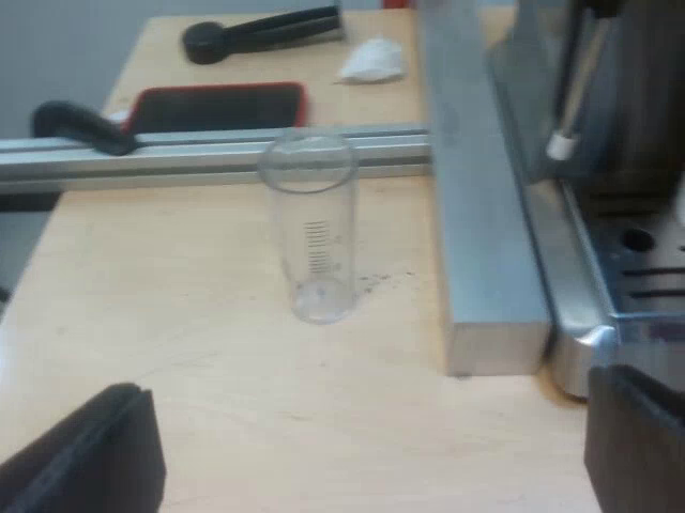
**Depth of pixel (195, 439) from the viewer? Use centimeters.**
That's 35.4 cm.

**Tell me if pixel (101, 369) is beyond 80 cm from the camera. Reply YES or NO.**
NO.

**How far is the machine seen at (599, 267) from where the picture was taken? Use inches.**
I'd estimate 13.4 in.

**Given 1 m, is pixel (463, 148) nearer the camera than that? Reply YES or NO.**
YES.

